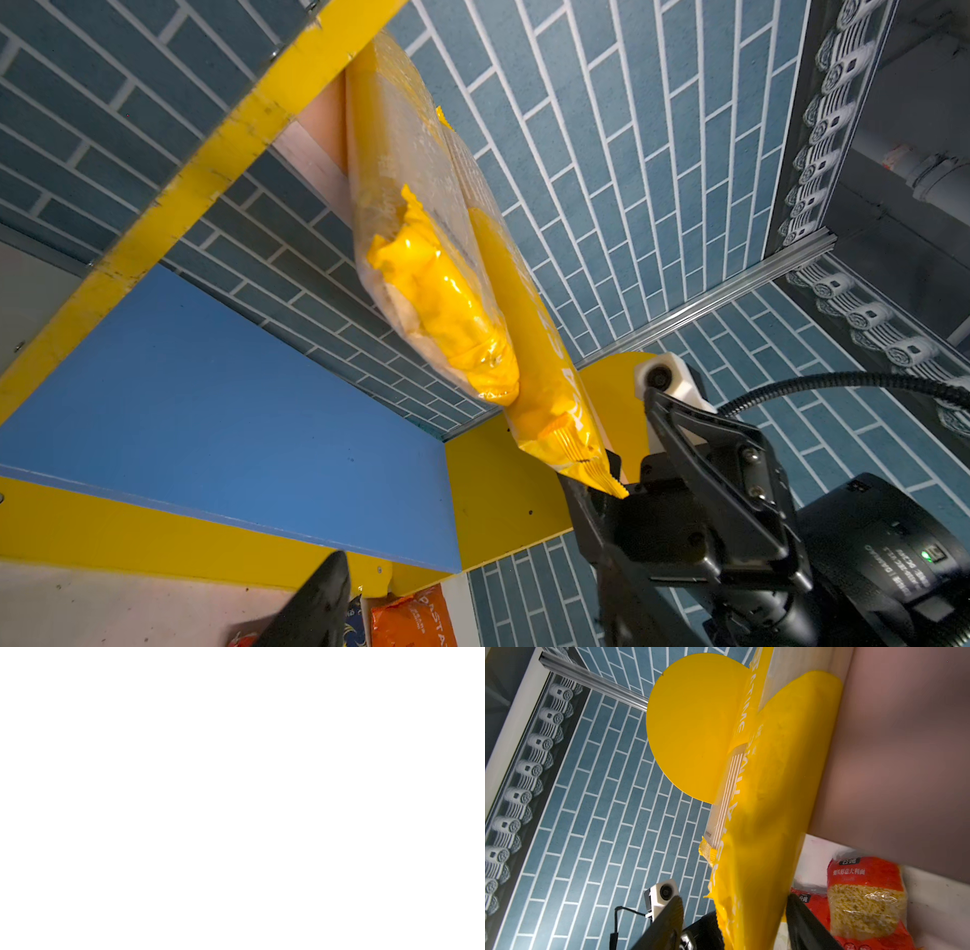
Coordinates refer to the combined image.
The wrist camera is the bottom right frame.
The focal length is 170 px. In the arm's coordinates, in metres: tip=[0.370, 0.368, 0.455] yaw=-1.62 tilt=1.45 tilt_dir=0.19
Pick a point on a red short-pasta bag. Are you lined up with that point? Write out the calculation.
Red short-pasta bag: at (865, 899)
Where the gripper would land if lowered vertically: (733, 902)
Offset right in the image ≈ -0.124 m, after correcting for the viewing angle (in raw pixels, the point is right of the landing spot)
Offset up in the image ≈ 0.104 m
Image right, in the arm's axes = (cos(yaw), sin(yaw)) = (cos(-1.62), sin(-1.62)) = (-0.049, -0.999)
Image up, in the arm's axes = (-sin(yaw), cos(yaw)) = (0.999, -0.049)
Move = offset right × image right + offset up × image up = -0.124 × (-0.049, -0.999) + 0.104 × (0.999, -0.049) = (0.110, 0.119) m
Target = tip + move = (0.370, 0.368) + (0.110, 0.119) = (0.480, 0.487) m
Distance to move = √(0.110² + 0.119²) = 0.162 m
Lined up (within 0.02 m)? 0.162 ≥ 0.02, so no
